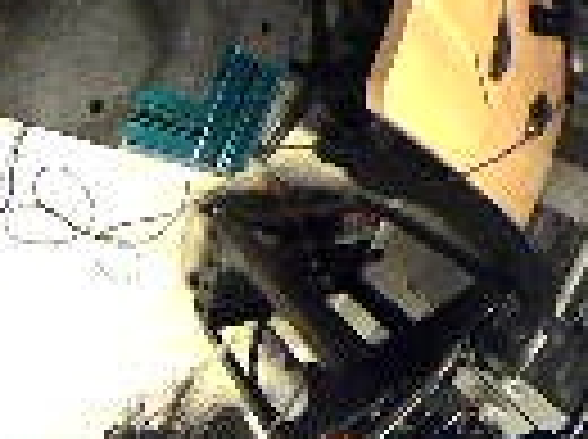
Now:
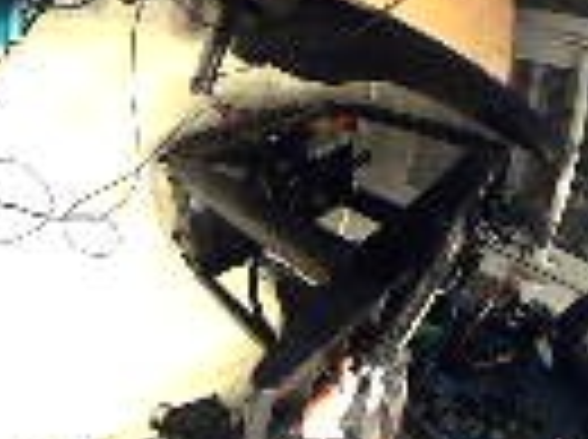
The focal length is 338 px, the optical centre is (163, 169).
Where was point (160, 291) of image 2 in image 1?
[159, 324]
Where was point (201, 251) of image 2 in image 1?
[216, 303]
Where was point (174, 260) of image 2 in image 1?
[185, 301]
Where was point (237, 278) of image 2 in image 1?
[239, 335]
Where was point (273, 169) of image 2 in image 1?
[301, 247]
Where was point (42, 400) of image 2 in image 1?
[13, 394]
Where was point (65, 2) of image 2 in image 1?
hidden
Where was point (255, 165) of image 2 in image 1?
[288, 239]
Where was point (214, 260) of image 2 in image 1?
[222, 312]
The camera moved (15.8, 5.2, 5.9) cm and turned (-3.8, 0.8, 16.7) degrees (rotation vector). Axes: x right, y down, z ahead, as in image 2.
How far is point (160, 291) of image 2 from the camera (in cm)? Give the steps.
Match in image 1: (159, 324)
Lens distortion: too large to triangulate
Estimated depth ≈ 143.8 cm
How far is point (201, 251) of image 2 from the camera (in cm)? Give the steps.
Match in image 1: (216, 303)
Lens distortion: too large to triangulate
Estimated depth ≈ 108.0 cm
